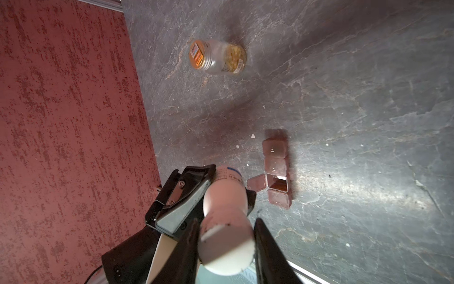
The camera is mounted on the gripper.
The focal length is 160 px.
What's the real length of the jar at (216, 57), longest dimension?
4.1 in

